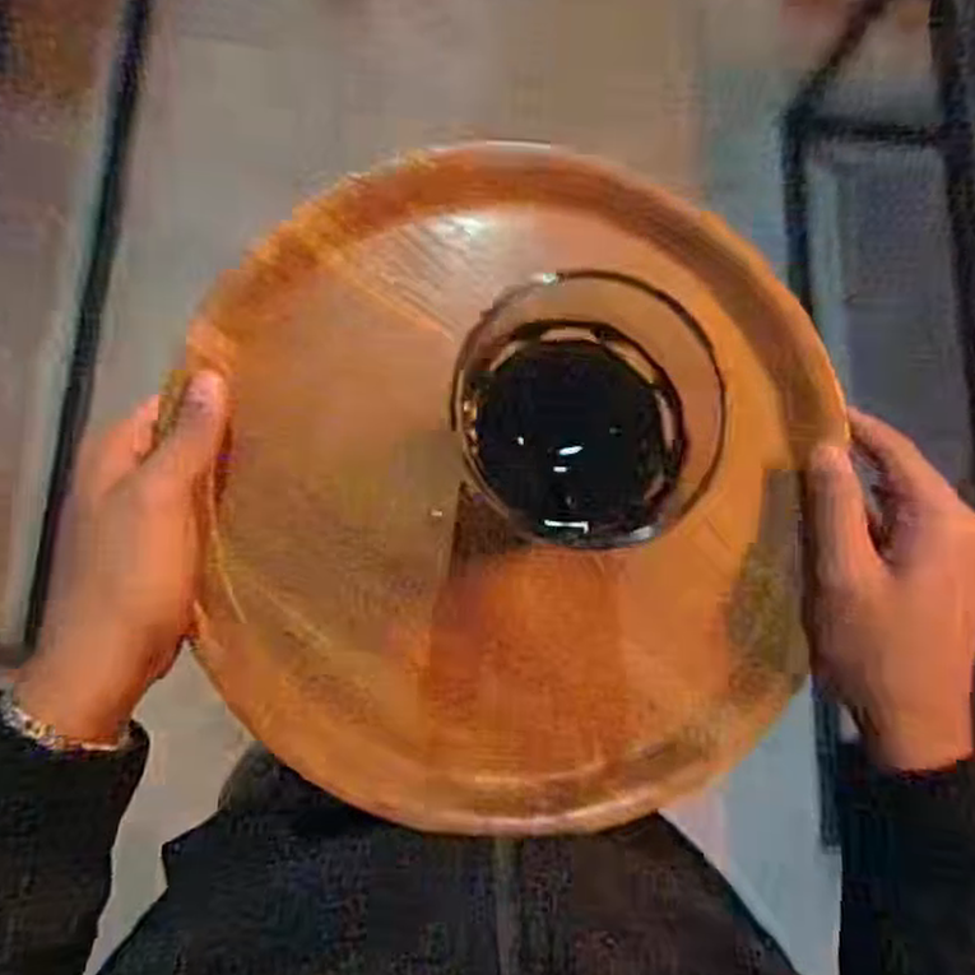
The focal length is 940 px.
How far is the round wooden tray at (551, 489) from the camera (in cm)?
40.9
